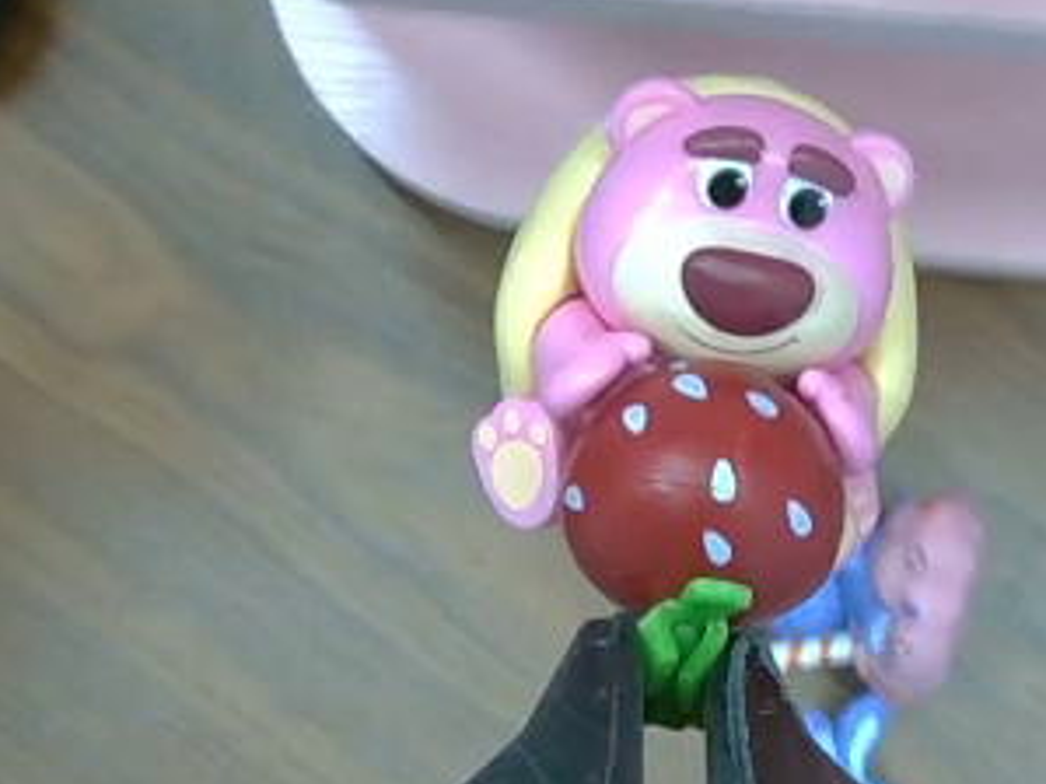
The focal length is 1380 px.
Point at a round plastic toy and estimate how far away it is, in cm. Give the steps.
Location: (704, 474)
Endpoints: (563, 476), (845, 504)
Span in the image = sqrt((845 - 563)**2 + (504 - 476)**2) = 283 px
True span ~ 2.9 cm
Depth = focal length * true span / span in the image = 1380 * 2.9 / 283 = 14.1 cm
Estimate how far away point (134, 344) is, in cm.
41.1
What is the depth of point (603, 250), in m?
0.15
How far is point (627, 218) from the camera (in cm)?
14.7
